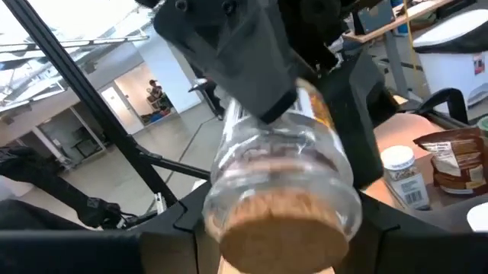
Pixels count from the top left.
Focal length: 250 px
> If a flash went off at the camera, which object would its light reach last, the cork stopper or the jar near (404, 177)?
the jar
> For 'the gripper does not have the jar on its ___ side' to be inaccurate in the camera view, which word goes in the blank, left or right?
right
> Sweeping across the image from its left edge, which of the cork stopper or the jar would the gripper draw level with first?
the cork stopper
